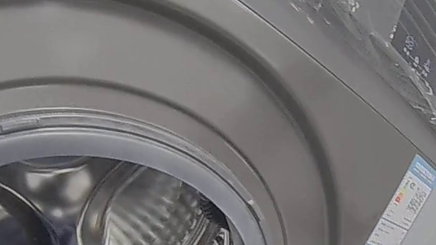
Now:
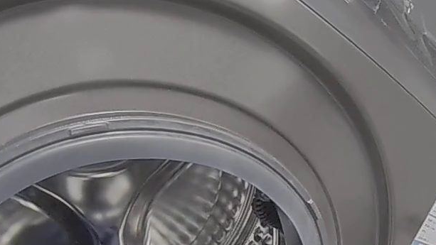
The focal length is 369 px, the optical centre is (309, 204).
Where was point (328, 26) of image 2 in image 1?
[268, 25]
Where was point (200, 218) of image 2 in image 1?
[163, 218]
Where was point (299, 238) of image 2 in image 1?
[242, 239]
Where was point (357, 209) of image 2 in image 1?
[304, 211]
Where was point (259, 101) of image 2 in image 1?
[197, 99]
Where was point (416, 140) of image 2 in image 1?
[365, 143]
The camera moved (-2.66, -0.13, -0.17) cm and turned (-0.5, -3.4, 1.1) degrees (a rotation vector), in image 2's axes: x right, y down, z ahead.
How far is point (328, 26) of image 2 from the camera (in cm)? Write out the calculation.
In image 1: (268, 25)
Lens distortion: too large to triangulate
Depth by eye ≈ 21.3 cm
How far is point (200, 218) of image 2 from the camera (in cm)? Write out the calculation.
In image 1: (163, 218)
Lens distortion: too large to triangulate
Depth by eye ≈ 58.9 cm
